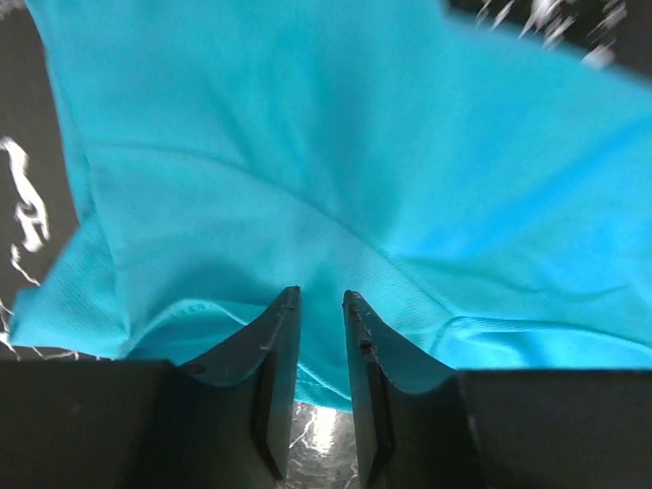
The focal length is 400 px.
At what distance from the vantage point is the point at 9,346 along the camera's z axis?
0.700 feet

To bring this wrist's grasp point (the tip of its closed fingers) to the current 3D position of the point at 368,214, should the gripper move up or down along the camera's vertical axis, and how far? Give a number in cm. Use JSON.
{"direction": "up", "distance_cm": 3.4}

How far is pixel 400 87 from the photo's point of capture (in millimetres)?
159

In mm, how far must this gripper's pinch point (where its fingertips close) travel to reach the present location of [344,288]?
28

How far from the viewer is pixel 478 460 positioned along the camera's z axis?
0.031 metres

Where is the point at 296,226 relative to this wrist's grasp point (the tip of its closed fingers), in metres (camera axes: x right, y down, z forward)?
(-0.011, -0.029, 0.023)

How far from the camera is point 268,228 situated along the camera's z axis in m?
0.172

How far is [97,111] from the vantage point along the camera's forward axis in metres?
0.153

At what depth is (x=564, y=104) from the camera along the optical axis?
163 mm

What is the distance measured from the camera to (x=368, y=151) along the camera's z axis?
0.167 metres

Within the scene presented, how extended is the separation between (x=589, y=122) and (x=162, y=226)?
186mm

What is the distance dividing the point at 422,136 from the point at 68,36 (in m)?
0.139

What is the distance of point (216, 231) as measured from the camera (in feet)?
0.566

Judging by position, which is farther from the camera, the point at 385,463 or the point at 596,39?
the point at 596,39

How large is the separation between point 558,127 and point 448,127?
1.86 inches

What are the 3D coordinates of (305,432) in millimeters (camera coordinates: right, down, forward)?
(-14, 118, 254)

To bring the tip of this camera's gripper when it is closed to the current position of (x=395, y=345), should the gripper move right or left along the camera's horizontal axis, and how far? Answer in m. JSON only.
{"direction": "right", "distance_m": 0.017}

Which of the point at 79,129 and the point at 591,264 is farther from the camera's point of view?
the point at 591,264

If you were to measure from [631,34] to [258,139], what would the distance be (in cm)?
15.7

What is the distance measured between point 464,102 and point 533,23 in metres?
0.040

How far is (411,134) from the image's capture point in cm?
16.5

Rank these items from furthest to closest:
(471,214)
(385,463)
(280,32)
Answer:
(471,214) > (280,32) > (385,463)

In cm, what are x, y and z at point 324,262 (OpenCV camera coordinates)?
(-0.1, 0.6, 17.4)

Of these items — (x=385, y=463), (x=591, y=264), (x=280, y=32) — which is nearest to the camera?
(x=385, y=463)

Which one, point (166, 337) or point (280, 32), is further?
point (166, 337)

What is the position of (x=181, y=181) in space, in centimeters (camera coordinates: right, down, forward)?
(-6.1, -2.8, 16.5)
